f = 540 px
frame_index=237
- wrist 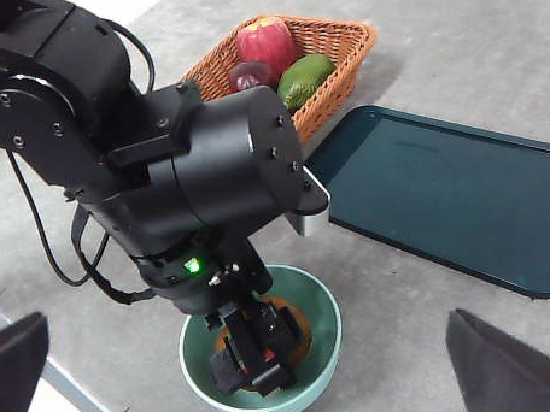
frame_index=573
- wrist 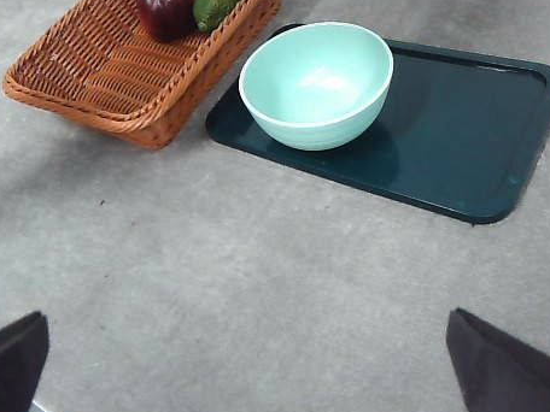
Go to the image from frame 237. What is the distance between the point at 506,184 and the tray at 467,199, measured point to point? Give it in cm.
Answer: The vector from the point at 506,184 to the tray at 467,199 has a length of 3.6 centimeters.
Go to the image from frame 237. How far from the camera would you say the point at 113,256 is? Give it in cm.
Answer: As far as I can tell, the point at 113,256 is 55.6 centimeters from the camera.
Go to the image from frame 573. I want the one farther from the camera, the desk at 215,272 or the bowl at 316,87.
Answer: Of the pair the desk at 215,272 and the bowl at 316,87, the one farther out is the bowl.
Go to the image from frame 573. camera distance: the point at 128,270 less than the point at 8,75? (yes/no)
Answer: yes
